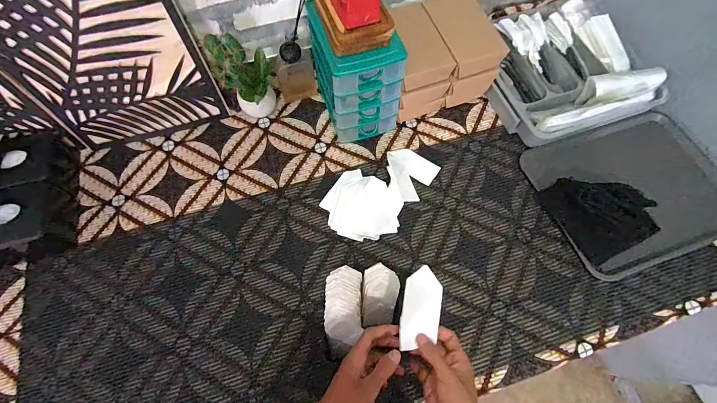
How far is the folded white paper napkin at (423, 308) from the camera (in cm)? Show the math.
Opposite edges: (426, 264), (415, 349)
True span ~ 11.1 cm
Span in pixels = sqrt((426 - 415)**2 + (349 - 264)**2) = 86 px
Focal length ~ 340 px
Depth = focal length * true span / span in pixels = 340 * 11.1 / 86 = 43.9 cm
